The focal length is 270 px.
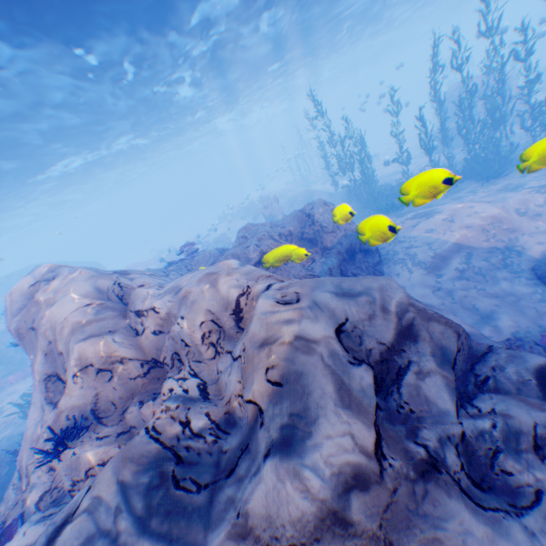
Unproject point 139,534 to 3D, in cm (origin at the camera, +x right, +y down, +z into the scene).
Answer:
(-113, 222, 232)

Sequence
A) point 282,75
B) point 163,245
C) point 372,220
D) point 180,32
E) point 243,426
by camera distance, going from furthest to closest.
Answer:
point 163,245 > point 282,75 > point 180,32 > point 372,220 > point 243,426

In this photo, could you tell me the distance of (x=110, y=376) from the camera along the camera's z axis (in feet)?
15.7

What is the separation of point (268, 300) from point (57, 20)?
43.6ft

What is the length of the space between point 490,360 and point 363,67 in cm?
6258

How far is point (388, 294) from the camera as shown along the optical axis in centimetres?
345

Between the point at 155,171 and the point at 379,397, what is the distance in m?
60.2

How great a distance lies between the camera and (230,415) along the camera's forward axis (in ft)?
10.8

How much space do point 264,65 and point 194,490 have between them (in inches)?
1154

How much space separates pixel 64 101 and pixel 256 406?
63.4ft

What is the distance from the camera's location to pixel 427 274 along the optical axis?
8906mm

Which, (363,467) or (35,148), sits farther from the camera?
(35,148)

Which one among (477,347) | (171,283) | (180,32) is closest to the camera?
(477,347)

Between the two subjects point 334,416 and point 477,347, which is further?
point 477,347

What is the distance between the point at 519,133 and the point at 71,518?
92.3 ft

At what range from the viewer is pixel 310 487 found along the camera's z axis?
7.50ft

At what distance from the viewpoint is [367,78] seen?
7000 cm

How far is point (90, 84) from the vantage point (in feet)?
47.0

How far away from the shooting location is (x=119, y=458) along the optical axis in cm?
267

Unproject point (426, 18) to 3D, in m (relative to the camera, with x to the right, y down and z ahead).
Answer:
(20.04, -33.14, 35.53)

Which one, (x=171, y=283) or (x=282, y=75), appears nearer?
(x=171, y=283)

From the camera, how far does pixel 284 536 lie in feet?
7.42

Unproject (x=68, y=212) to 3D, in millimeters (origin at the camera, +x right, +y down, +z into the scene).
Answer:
(-39270, -11723, 52469)
